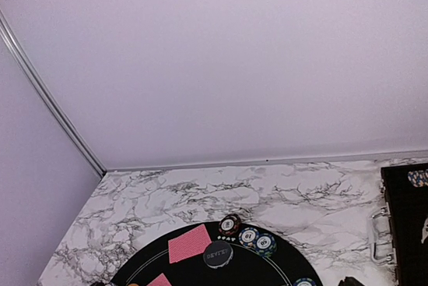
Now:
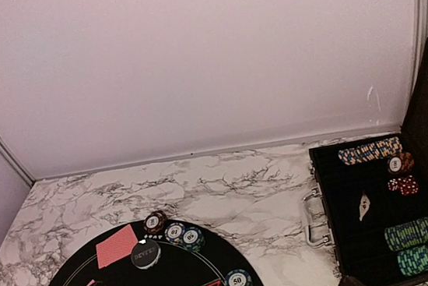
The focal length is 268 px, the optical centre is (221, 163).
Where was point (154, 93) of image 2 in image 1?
[236, 101]
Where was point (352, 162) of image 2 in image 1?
[420, 185]
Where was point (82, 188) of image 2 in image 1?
[156, 184]
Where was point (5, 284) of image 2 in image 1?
[69, 267]
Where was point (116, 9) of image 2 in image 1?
[202, 18]
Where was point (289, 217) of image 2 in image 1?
[357, 232]
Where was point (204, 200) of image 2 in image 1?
[278, 208]
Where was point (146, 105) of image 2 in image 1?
[228, 111]
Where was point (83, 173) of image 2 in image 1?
[157, 169]
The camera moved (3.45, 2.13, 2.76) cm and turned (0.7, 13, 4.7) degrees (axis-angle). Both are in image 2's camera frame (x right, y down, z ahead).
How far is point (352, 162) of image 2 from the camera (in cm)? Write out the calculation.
In image 1: (420, 185)
Lens distortion: too large to triangulate
Estimated depth ≈ 46.3 cm
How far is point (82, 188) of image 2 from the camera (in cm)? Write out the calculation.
In image 1: (156, 184)
Lens distortion: too large to triangulate
Estimated depth ≈ 67.7 cm
